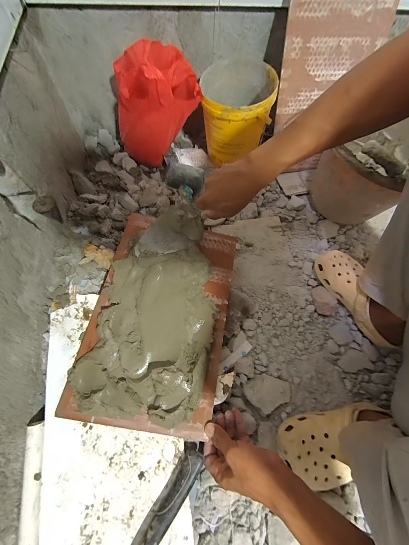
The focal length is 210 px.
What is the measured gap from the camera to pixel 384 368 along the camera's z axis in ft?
1.582

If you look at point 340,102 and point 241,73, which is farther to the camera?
point 241,73

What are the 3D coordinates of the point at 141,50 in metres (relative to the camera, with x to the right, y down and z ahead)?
(-0.135, -0.480, 0.462)

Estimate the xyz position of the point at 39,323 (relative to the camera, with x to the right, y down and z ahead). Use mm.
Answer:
(-295, 91, 381)

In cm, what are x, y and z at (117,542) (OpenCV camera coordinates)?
(-12.4, 38.7, 30.6)

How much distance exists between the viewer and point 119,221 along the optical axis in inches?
21.41

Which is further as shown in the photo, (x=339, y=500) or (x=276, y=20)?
(x=276, y=20)

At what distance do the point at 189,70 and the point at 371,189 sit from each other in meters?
0.495

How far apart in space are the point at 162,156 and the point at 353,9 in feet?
1.823

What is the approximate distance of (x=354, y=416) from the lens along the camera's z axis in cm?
39.4

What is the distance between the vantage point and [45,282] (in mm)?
412

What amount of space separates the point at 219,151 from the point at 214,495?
78.6 cm

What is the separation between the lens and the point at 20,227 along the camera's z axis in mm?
369

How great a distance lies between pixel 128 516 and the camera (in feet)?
1.038

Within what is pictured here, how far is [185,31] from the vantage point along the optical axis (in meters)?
0.539

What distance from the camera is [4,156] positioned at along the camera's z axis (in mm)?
353

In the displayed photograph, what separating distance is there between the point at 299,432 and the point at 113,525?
32.4cm

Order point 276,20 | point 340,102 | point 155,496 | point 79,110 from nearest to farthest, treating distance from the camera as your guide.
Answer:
point 340,102 → point 155,496 → point 276,20 → point 79,110

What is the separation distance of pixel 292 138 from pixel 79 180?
0.544 metres

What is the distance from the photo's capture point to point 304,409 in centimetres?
44.5

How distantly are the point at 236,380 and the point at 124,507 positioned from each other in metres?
0.257

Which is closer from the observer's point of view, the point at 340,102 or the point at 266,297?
the point at 340,102

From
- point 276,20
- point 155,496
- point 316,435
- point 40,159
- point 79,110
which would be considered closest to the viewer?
point 155,496
